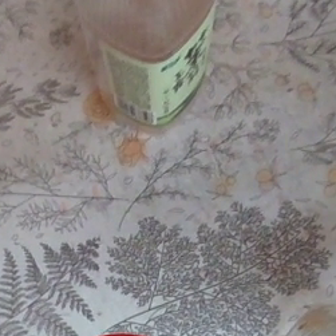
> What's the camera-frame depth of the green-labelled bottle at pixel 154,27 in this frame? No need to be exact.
about 24 cm
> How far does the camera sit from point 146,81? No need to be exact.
about 27 cm
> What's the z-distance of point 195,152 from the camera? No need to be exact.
about 36 cm
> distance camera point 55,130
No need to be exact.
about 37 cm
